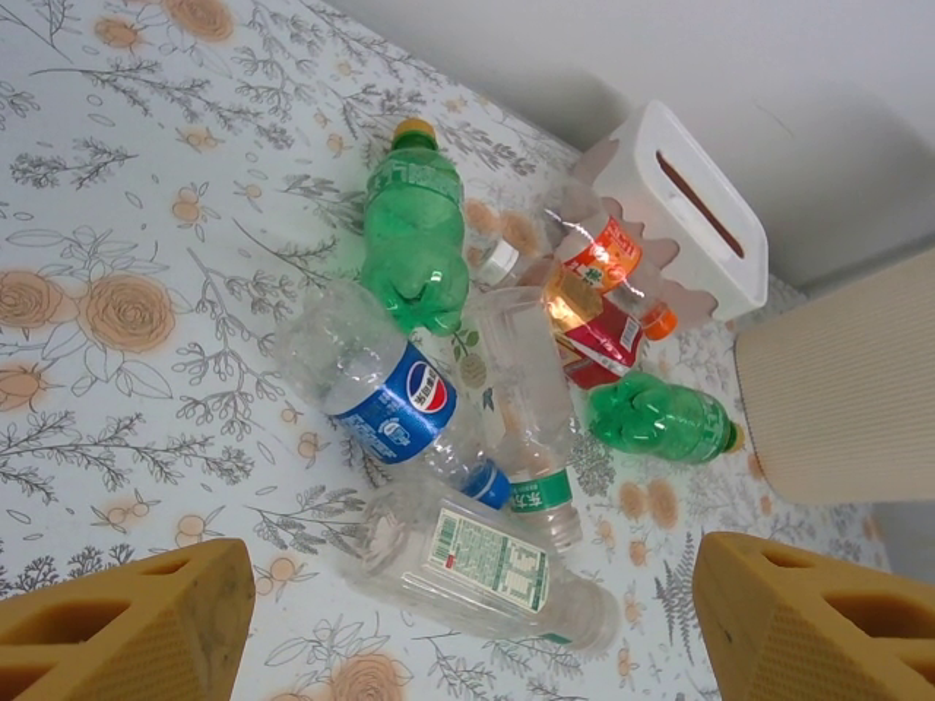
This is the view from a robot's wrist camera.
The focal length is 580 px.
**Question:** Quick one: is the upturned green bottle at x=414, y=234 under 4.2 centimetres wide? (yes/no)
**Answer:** No

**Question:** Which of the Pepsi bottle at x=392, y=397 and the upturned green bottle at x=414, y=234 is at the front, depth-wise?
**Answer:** Pepsi bottle

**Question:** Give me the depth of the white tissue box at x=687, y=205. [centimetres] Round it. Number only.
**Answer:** 48

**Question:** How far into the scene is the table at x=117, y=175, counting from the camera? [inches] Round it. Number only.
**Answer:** 11

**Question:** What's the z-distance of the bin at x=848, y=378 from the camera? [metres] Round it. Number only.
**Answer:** 0.53

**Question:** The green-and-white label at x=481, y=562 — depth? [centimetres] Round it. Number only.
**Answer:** 28

